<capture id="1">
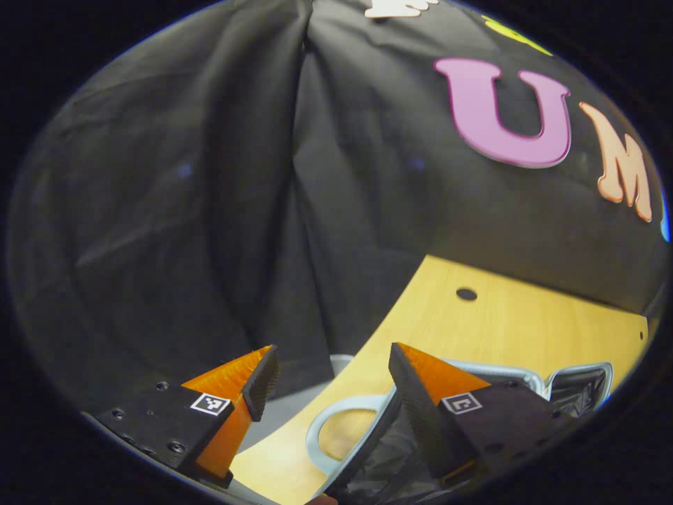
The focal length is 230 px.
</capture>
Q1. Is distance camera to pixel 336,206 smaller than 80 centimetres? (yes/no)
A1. yes

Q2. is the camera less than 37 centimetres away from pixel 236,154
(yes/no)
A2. no

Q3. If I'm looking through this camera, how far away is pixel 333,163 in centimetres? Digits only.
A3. 54.7

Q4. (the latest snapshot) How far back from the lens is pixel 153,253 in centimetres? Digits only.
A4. 42.7

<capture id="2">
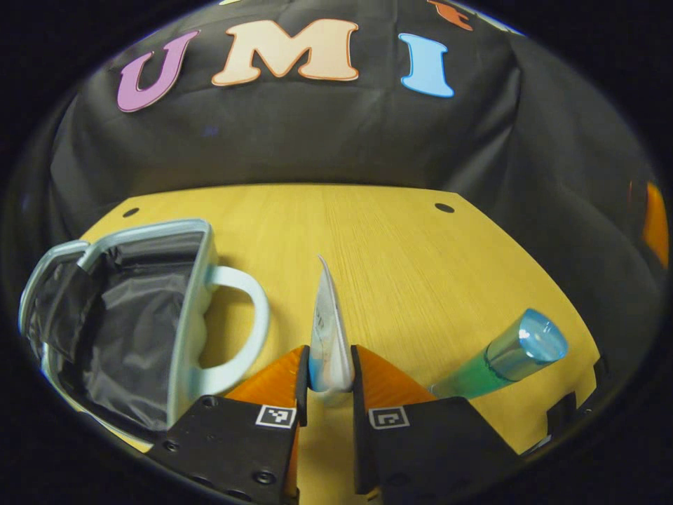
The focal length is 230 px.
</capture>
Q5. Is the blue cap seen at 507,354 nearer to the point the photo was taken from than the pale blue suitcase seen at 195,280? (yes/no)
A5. yes

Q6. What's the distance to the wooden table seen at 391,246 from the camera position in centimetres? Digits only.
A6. 38.3

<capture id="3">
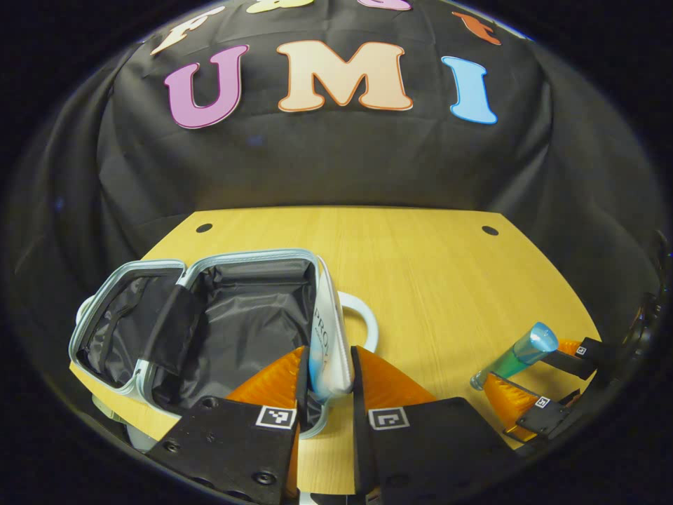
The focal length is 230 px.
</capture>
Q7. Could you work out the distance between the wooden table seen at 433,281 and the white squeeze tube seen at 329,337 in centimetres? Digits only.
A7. 36.0

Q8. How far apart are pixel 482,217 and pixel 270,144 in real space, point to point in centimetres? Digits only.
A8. 74.8

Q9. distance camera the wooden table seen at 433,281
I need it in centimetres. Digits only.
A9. 41.4

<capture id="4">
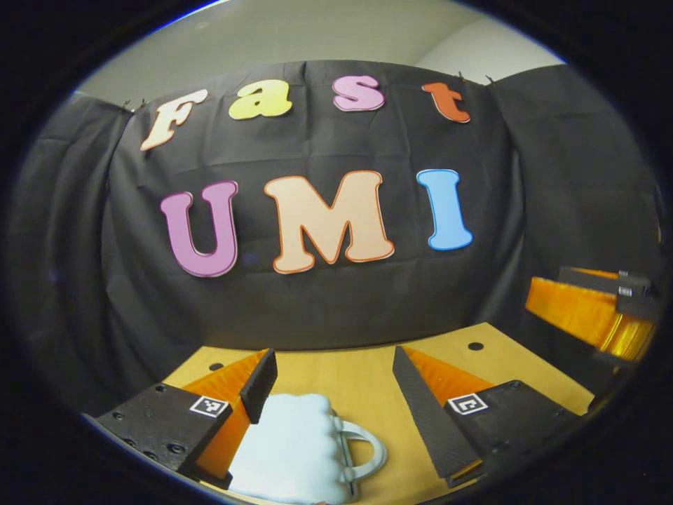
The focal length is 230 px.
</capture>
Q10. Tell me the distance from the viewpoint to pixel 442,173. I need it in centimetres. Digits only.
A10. 66.7

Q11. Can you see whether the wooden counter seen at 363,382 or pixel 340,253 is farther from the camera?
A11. pixel 340,253

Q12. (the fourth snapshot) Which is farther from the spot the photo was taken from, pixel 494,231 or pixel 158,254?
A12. pixel 494,231

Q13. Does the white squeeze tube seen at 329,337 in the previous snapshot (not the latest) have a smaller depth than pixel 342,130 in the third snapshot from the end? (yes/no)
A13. yes

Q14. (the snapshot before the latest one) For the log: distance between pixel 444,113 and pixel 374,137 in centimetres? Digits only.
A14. 24.0

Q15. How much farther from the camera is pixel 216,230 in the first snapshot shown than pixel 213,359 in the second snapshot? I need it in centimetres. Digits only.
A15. 32.0

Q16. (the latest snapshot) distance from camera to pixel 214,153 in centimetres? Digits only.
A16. 58.5

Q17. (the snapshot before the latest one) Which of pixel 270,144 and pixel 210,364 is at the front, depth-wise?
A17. pixel 210,364

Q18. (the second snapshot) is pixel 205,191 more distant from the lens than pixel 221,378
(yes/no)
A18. yes

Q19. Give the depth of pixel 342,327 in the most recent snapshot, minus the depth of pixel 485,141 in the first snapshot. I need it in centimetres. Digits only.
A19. 37.0

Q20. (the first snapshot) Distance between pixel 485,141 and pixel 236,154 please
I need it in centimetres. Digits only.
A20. 57.9

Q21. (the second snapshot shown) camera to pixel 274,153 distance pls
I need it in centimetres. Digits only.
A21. 53.4

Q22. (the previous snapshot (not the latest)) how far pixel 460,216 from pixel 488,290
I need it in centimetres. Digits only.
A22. 37.5

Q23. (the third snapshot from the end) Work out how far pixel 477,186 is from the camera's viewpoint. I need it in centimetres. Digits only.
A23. 65.7

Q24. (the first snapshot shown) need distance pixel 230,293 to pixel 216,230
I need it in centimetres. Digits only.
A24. 20.8

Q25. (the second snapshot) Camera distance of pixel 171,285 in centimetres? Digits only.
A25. 24.0

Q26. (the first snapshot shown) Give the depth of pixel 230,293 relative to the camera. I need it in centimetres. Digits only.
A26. 57.6

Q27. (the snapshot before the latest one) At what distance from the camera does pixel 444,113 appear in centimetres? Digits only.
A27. 48.2

